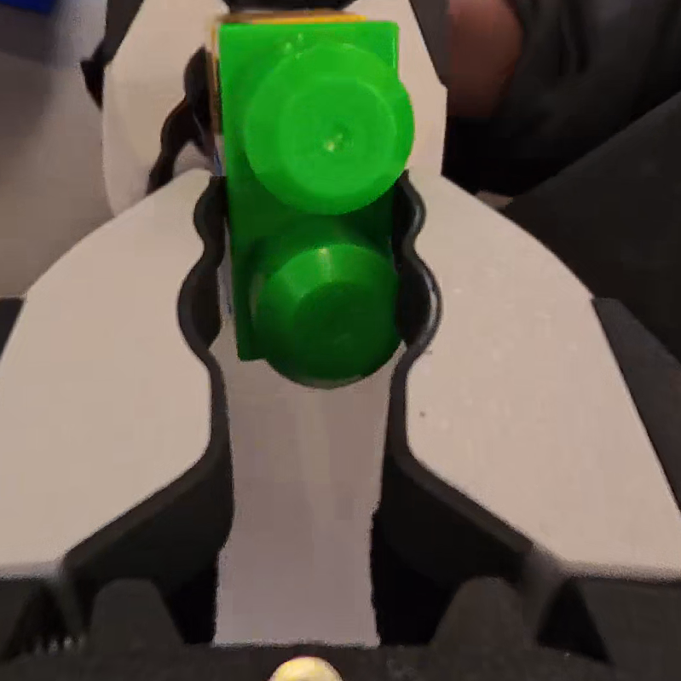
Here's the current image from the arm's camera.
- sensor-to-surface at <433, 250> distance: 0.102 m.
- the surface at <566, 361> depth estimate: 0.085 m.
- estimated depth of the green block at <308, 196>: 0.102 m.
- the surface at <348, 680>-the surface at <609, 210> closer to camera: The surface at <348, 680>.
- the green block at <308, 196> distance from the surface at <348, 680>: 0.066 m.
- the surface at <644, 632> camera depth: 0.063 m.
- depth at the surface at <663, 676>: 0.060 m.
